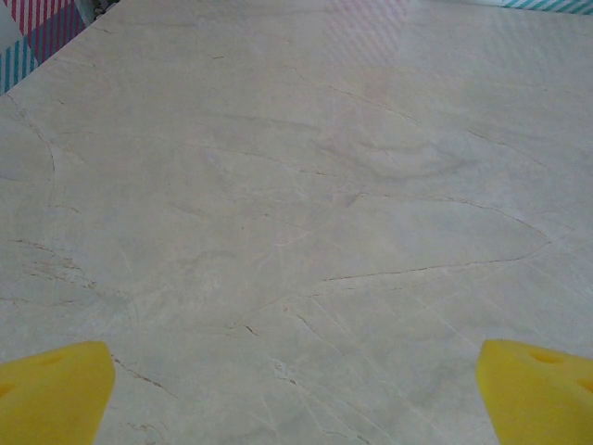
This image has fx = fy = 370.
Which one is closer to the lens, the point at (174,324) or the point at (36,217), in this image? Return JSON.
=> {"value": "point at (174,324)"}
